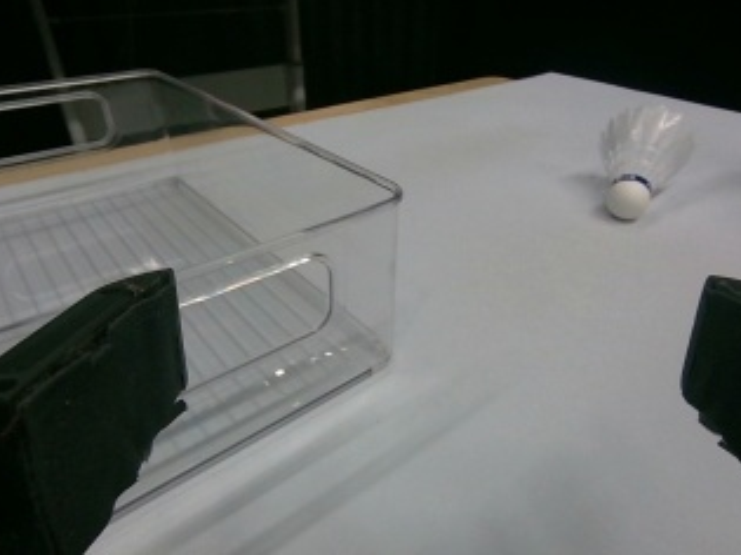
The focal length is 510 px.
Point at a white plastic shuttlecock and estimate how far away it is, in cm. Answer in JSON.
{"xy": [648, 139], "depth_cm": 34.0}
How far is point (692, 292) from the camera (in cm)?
26.4
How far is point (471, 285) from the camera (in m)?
0.26
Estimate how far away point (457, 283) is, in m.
0.26
